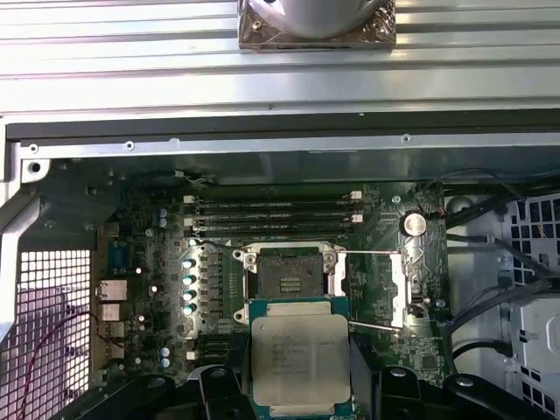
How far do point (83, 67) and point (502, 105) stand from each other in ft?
1.384

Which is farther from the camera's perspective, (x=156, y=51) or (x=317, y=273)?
(x=156, y=51)

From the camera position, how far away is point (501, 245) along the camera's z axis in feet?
1.040

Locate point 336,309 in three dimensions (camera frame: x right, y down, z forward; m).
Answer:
(0.027, 0.044, 0.159)

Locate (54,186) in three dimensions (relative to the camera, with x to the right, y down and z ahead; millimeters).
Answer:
(-129, -16, 199)

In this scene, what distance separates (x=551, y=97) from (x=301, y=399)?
0.376 metres

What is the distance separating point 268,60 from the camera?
34.9cm

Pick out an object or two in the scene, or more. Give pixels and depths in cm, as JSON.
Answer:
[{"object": "cpu cover", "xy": [398, 293], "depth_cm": 30.6}]

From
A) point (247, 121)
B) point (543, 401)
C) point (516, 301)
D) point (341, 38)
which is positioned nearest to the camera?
point (247, 121)

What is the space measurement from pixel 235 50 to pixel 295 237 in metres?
0.199

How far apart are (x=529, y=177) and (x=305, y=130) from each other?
0.828 feet

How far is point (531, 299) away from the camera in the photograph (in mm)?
231

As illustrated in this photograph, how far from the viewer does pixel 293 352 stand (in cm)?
15.1

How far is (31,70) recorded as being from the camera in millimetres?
350

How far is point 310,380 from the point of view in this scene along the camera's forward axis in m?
0.150

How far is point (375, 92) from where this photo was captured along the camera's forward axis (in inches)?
13.54

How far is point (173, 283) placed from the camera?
314 mm

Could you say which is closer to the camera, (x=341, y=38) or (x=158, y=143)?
(x=158, y=143)
